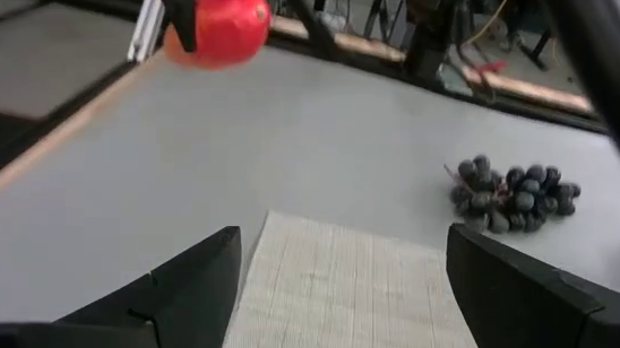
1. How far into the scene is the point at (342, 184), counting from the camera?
0.344 m.
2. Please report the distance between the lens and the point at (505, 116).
0.541 m.
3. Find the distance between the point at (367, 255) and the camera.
0.282 m.
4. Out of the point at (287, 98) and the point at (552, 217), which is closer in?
The point at (552, 217).
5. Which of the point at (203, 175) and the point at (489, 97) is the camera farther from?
The point at (489, 97).
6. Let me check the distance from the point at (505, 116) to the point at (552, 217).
0.218 m.
